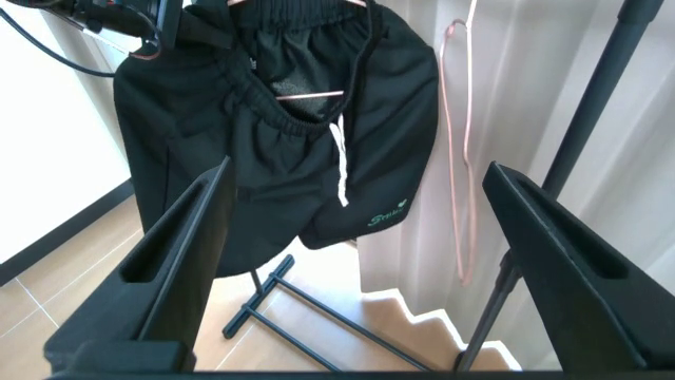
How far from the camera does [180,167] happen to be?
0.428m

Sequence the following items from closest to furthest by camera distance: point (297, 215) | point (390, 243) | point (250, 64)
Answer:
point (250, 64), point (297, 215), point (390, 243)

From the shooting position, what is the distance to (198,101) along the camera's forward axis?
0.411 meters

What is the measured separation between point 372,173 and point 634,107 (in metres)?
0.361

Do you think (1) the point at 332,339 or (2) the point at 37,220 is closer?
(1) the point at 332,339

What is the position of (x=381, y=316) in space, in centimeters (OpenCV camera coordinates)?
(17.1, 45.7, 124.7)

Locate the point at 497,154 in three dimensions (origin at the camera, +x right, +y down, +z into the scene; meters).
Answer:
(0.303, -0.069, 0.630)

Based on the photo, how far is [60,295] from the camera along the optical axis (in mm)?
1389

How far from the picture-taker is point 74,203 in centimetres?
161.3

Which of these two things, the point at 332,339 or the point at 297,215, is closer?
the point at 297,215

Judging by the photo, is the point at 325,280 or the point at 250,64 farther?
the point at 325,280

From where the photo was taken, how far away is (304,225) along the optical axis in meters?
0.547

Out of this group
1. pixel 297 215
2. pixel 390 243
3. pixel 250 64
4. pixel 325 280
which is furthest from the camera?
pixel 325 280

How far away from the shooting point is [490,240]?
78.9cm

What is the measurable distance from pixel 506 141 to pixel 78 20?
2.018 feet

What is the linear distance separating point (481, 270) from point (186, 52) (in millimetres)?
822

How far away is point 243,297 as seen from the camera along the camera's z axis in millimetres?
1350

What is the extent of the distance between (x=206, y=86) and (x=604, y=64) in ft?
1.276

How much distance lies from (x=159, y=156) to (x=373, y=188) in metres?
0.322

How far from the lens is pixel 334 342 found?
1187 mm

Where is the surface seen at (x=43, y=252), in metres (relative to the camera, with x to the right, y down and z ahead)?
(-1.329, 0.279, 1.537)

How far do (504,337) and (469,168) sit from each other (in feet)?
2.126

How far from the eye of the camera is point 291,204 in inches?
20.27
